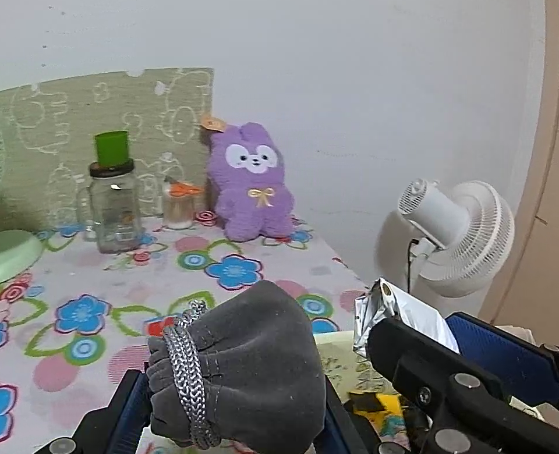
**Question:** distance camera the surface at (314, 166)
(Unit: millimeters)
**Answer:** 780

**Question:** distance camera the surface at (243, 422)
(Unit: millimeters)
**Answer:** 87

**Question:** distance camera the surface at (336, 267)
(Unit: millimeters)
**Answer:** 557

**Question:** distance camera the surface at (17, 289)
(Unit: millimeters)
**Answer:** 414

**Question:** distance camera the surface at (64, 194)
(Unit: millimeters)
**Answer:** 592

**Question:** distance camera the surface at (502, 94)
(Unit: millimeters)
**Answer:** 904

